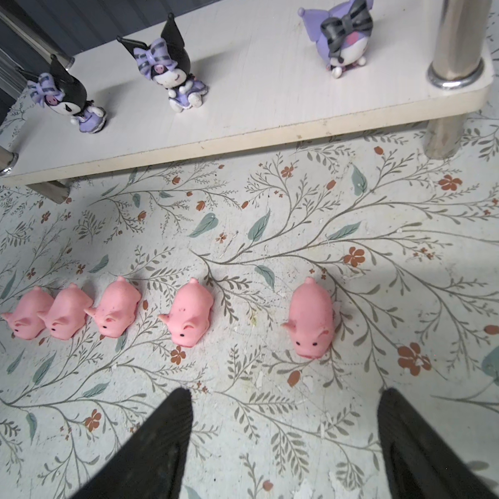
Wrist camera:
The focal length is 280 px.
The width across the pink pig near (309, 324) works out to 0.030 m.
